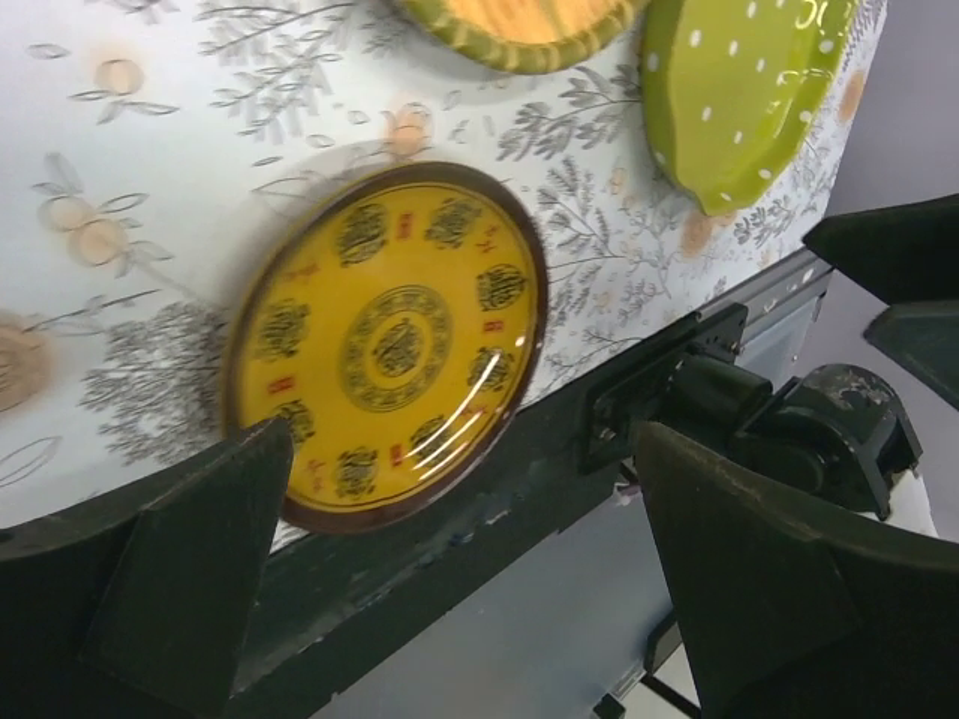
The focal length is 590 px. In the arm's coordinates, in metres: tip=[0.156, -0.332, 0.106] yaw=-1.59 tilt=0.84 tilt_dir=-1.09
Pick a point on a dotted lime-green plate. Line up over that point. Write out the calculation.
Dotted lime-green plate: at (737, 71)
Going straight down, the gripper lands at: (293, 331)
Offset right in the picture ≈ 0.268 m
Offset up in the picture ≈ 0.073 m
Picture right, in the arm's axes = (cos(yaw), sin(yaw)) = (cos(-1.59), sin(-1.59)) = (-0.019, -1.000)
Picture up, in the arm's axes = (-sin(yaw), cos(yaw)) = (1.000, -0.019)
Move = offset right × picture right + offset up × picture up = 0.268 × (-0.019, -1.000) + 0.073 × (1.000, -0.019) = (0.068, -0.269) m
New position = tip + move = (0.156, -0.332) + (0.068, -0.269) = (0.224, -0.601) m
Length of the move = √(0.068² + (-0.269)²) = 0.277 m
Lined up before the move (within 0.02 m)? 0.277 ≥ 0.02, so no
